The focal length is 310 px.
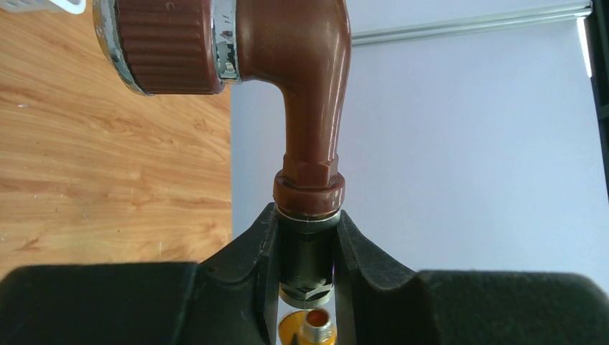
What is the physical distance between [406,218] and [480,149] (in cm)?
26.4

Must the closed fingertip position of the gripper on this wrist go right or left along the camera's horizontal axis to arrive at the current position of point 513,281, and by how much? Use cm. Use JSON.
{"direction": "right", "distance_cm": 2.3}

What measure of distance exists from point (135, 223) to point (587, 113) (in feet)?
3.393

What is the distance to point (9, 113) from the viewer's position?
0.317 metres

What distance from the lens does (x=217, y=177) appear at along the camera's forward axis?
29.98 inches

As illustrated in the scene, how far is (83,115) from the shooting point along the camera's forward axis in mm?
401

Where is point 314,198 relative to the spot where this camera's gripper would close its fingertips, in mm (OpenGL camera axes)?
(2, 11, 43)

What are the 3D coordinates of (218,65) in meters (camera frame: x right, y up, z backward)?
(-0.026, 0.031, -0.087)

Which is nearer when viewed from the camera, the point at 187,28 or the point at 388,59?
the point at 187,28

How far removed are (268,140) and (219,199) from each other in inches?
9.67

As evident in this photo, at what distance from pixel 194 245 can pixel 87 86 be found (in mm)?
356

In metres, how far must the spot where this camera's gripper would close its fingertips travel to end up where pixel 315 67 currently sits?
0.077

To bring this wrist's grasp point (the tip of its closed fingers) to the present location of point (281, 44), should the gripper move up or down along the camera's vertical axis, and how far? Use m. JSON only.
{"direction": "up", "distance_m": 0.055}

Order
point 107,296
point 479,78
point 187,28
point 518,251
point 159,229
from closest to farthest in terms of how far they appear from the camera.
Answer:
point 107,296
point 187,28
point 159,229
point 518,251
point 479,78

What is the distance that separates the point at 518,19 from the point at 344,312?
3.262 feet

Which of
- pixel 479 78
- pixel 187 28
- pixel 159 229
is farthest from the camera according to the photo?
pixel 479 78

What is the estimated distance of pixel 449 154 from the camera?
0.818 metres

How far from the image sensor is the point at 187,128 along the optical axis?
63.9 cm

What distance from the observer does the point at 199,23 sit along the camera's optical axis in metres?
0.080

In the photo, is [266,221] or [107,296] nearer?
[107,296]

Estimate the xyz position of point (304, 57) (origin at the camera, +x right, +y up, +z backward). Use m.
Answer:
(-0.001, 0.034, -0.089)

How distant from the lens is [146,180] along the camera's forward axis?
51.2cm

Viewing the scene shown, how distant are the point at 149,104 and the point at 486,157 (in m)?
0.787

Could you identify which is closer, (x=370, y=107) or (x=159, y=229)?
(x=159, y=229)

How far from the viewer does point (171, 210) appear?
0.571m

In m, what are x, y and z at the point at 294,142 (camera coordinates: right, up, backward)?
(-0.005, 0.011, -0.104)

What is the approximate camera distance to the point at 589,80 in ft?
2.536
